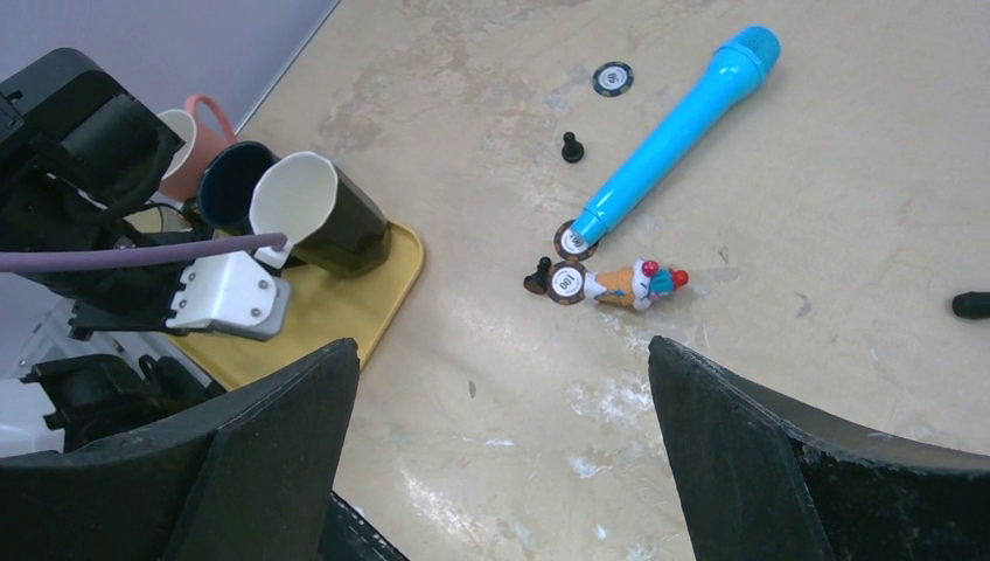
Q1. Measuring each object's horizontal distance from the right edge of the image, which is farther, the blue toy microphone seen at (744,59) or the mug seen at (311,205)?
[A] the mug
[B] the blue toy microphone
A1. A

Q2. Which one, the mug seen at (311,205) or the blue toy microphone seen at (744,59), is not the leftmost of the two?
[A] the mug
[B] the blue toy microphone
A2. B

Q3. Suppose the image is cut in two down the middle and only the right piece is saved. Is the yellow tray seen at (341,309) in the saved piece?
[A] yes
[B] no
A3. B

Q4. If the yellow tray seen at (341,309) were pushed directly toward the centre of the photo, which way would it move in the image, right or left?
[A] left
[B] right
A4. B

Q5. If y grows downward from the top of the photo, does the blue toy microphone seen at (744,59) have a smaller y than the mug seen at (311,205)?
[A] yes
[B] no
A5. A

